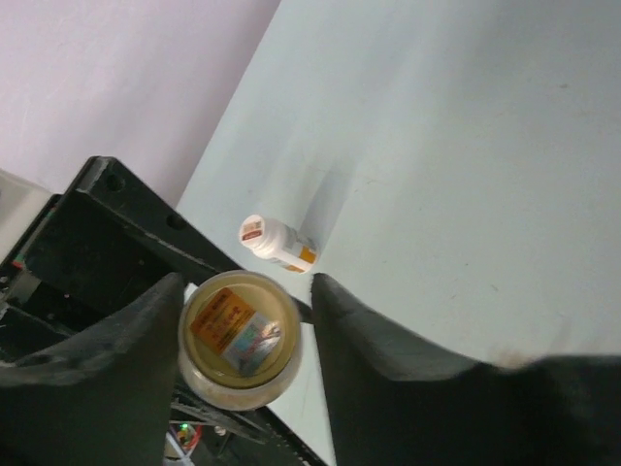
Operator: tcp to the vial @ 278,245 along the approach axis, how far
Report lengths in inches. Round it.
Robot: 9in
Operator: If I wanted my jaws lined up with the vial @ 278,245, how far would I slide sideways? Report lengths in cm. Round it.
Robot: 3cm to the right
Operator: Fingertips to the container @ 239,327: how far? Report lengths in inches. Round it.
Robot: 1in
